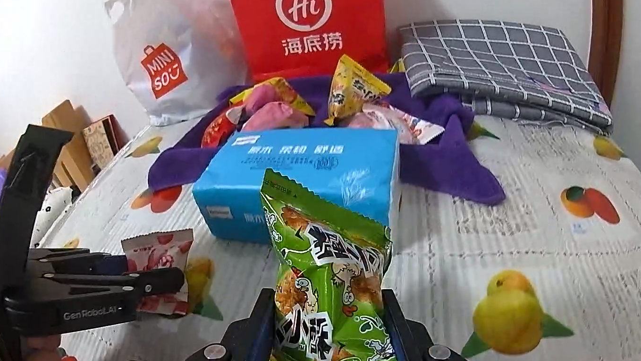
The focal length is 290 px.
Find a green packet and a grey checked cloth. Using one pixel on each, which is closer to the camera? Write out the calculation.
Green packet: at (333, 345), depth: about 8.6 cm
Grey checked cloth: at (509, 70), depth: about 32.5 cm
Depths: 8.6 < 32.5
Answer: green packet
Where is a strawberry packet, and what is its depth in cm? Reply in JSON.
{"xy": [162, 249], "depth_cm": 21.3}
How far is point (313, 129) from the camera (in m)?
0.238
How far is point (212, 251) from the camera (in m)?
0.238
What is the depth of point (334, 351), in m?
0.086
